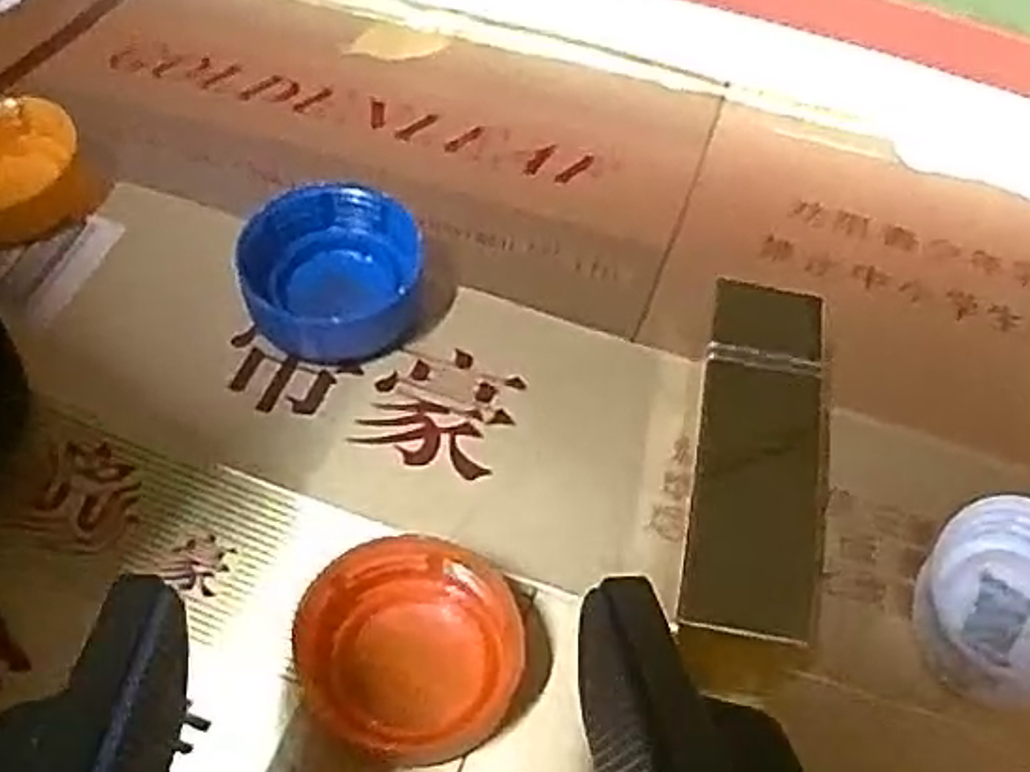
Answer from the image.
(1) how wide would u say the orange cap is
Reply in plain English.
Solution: The real-world width of the orange cap is close to 0.032 m.
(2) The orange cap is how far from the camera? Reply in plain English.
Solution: The orange cap sits 0.152 m from the camera.
